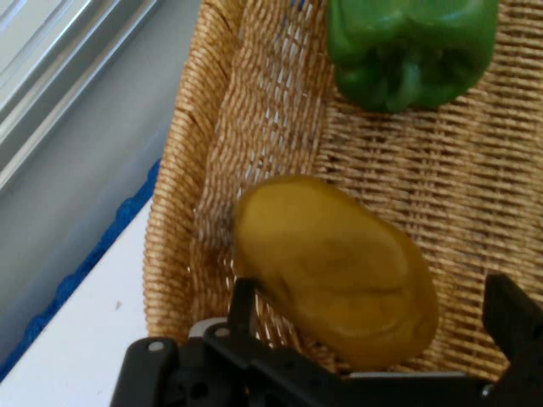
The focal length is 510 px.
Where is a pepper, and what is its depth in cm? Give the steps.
Pixel: (411, 47)
Endpoints: (329, 56), (491, 56)
Size in the image = 491 - 329 = 162 px
Real size: about 6.2 cm
Depth = focal length * real size / size in the image = 510 * 6.2 / 162 = 19.5 cm
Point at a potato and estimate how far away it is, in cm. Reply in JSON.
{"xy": [335, 267], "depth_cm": 18.5}
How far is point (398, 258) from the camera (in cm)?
18.4
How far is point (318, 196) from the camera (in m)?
0.193
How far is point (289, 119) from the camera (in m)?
0.242
